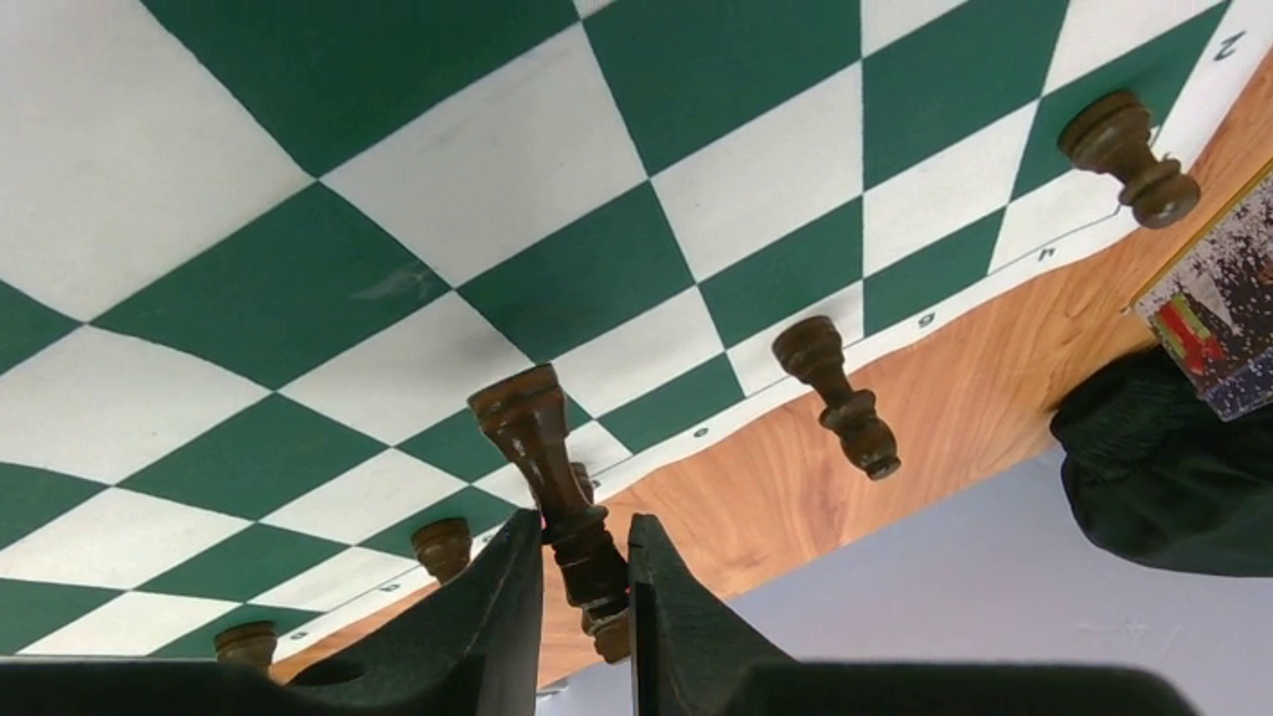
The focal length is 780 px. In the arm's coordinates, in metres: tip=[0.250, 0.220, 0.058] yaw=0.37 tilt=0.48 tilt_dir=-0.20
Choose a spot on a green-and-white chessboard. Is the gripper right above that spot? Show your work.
Green-and-white chessboard: pixel (247, 220)
Where the gripper would land: (588, 529)
Error right in the image ~ -0.030 m
Error up in the image ~ 0.065 m
Image right, in the arm's axes = (cos(yaw), sin(yaw)) = (cos(0.37), sin(0.37)) = (0.932, 0.362)
Image up, in the arm's axes = (-sin(yaw), cos(yaw)) = (-0.362, 0.932)
Move = error right * image right + error up * image up = -0.030 * (0.932, 0.362) + 0.065 * (-0.362, 0.932) = (-0.051, 0.050) m
New position = tip + move = (0.250, 0.220) + (-0.051, 0.050) = (0.199, 0.270) m
Distance to move = sqrt((-0.051)**2 + 0.050**2) = 0.071 m
Lined up (within 0.02 m)? 0.071 >= 0.02, so no
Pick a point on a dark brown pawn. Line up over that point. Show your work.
Dark brown pawn: pixel (808, 346)
Where the gripper would land: (588, 529)
Error right in the image ~ 0.071 m
Error up in the image ~ -0.022 m, after correcting for the viewing angle (in raw pixels, the point is above the landing spot)
Image right, in the arm's axes = (cos(yaw), sin(yaw)) = (cos(0.37), sin(0.37)) = (0.932, 0.362)
Image up, in the arm's axes = (-sin(yaw), cos(yaw)) = (-0.362, 0.932)
Move = error right * image right + error up * image up = 0.071 * (0.932, 0.362) + (-0.022) * (-0.362, 0.932) = (0.074, 0.005) m
New position = tip + move = (0.250, 0.220) + (0.074, 0.005) = (0.324, 0.225) m
Distance to move = sqrt(0.074**2 + 0.005**2) = 0.074 m
Lined up before moving (within 0.02 m)? 0.074 >= 0.02, so no
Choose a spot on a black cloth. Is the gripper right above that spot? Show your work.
Black cloth: pixel (1246, 495)
Where the gripper would land: (588, 529)
Error right in the image ~ 0.307 m
Error up in the image ~ -0.193 m, after correcting for the viewing angle (in raw pixels, the point is above the landing spot)
Image right, in the arm's axes = (cos(yaw), sin(yaw)) = (cos(0.37), sin(0.37)) = (0.932, 0.362)
Image up, in the arm's axes = (-sin(yaw), cos(yaw)) = (-0.362, 0.932)
Move = error right * image right + error up * image up = 0.307 * (0.932, 0.362) + (-0.193) * (-0.362, 0.932) = (0.356, -0.069) m
New position = tip + move = (0.250, 0.220) + (0.356, -0.069) = (0.606, 0.151) m
Distance to move = sqrt(0.356**2 + (-0.069)**2) = 0.363 m
Lined up (within 0.02 m)? 0.363 >= 0.02, so no
